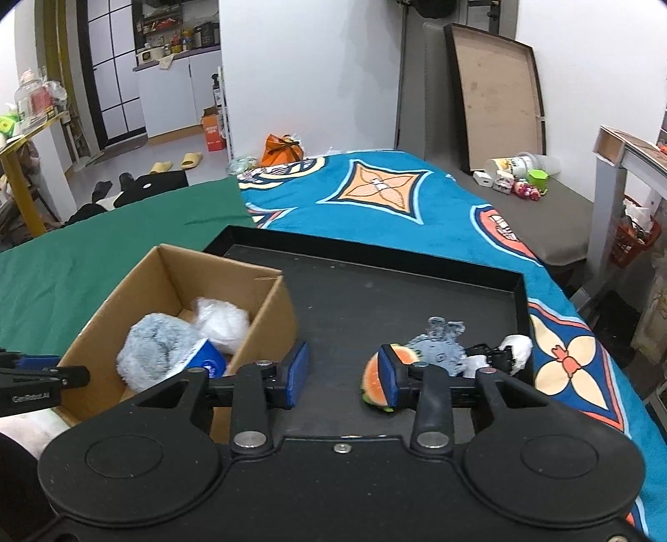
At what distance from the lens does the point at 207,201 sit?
0.57 metres

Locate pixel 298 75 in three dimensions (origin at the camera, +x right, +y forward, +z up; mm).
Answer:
(-221, 1307, 994)

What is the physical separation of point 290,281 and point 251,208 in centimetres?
22.3

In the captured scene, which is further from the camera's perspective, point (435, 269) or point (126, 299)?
point (435, 269)

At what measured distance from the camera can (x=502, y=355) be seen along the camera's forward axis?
26.0 centimetres

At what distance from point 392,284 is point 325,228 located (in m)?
0.17

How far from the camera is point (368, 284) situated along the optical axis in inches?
15.32

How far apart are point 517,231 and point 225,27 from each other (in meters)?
1.47

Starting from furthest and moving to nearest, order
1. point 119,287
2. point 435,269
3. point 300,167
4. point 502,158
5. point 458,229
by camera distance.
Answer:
1. point 502,158
2. point 300,167
3. point 458,229
4. point 435,269
5. point 119,287

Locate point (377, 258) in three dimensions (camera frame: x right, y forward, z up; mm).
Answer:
(46, 401, 21)

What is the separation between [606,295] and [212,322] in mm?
909

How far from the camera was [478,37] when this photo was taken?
24.10 inches

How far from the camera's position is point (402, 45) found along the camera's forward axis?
132.6 cm

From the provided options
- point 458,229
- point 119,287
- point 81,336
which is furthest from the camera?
point 458,229

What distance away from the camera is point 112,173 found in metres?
1.92

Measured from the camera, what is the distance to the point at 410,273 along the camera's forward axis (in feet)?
1.31

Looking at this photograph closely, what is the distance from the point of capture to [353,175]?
24.34 inches

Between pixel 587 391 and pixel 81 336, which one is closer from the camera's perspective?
pixel 81 336

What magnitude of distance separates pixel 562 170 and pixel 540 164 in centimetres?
15.1

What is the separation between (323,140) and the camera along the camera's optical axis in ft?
5.20

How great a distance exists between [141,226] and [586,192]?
1.14m

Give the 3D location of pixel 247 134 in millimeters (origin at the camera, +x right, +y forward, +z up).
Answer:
(-486, 1430, 721)

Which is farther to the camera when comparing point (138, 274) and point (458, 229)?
point (458, 229)
